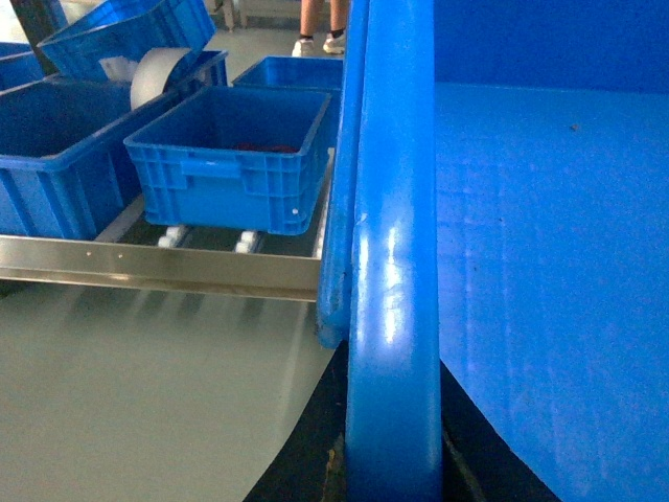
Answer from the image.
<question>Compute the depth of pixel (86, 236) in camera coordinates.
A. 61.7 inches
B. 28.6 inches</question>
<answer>B.</answer>
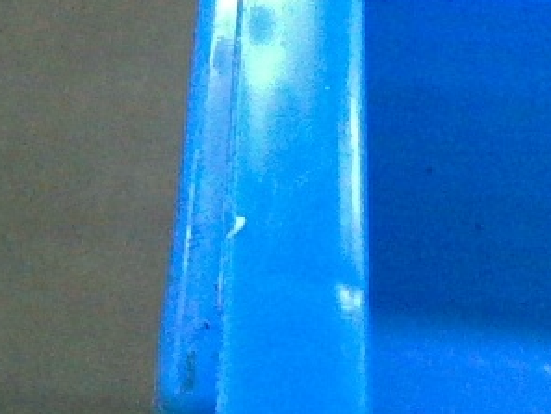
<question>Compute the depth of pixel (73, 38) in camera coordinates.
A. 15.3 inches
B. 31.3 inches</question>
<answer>B.</answer>
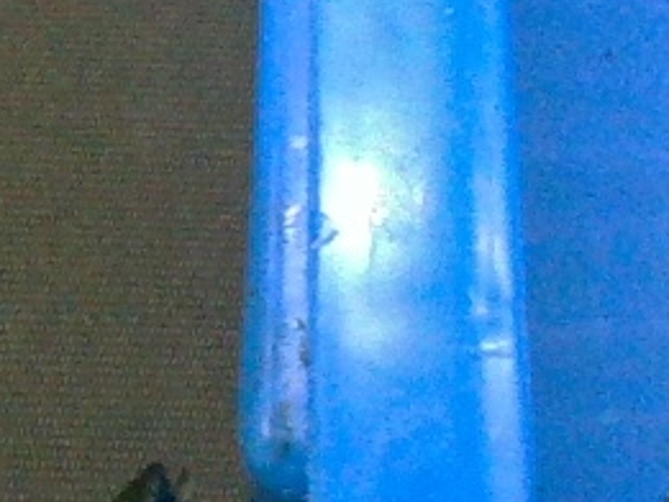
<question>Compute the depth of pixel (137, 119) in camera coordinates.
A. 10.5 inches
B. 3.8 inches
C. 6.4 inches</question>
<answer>A.</answer>
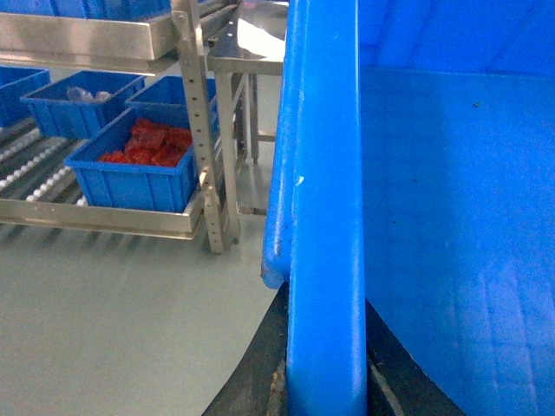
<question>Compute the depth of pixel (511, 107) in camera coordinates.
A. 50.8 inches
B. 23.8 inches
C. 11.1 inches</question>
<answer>C.</answer>
